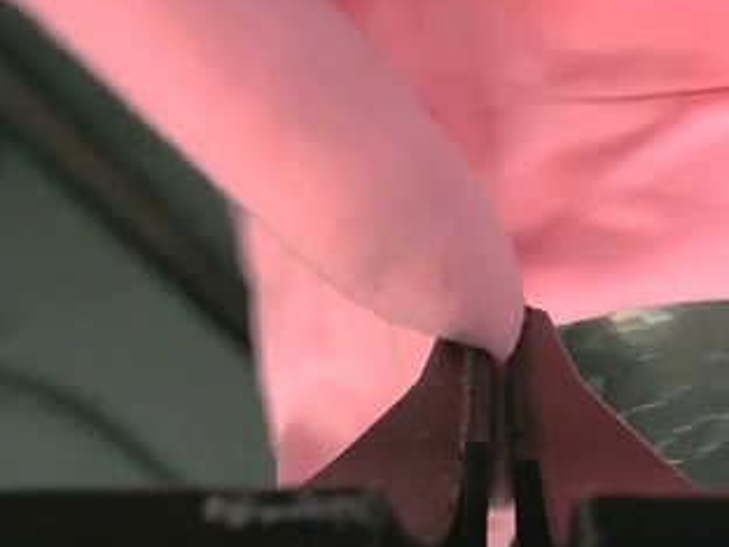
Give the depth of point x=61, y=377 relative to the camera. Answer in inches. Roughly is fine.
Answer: Around 12 in
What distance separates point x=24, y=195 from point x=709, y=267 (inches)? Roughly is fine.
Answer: Around 8 in
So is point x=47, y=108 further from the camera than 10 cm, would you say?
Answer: Yes
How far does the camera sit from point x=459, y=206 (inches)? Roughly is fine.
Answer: Around 5 in
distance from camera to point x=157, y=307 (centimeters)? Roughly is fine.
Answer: Around 29 cm
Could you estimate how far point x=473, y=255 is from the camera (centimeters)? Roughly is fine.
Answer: Around 13 cm
